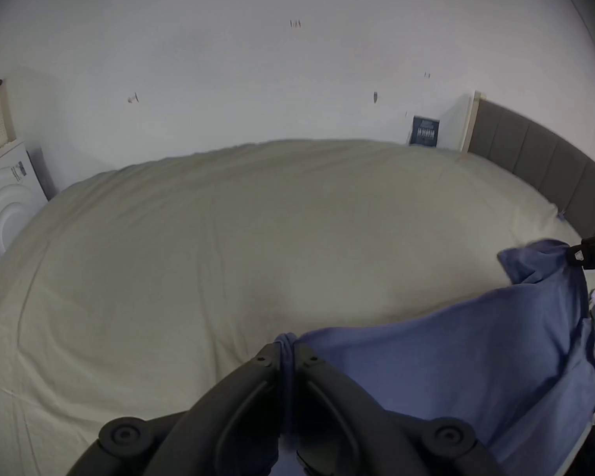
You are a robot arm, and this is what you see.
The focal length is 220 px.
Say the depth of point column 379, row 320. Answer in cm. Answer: Depth: 24 cm.
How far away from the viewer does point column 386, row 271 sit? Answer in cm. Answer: It's 30 cm away.
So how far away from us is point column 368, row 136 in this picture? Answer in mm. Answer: Maybe 902 mm.
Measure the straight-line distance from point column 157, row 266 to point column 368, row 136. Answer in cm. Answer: Somewhere around 95 cm.
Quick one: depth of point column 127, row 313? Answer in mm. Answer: 230 mm.
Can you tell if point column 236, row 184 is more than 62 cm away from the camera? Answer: no
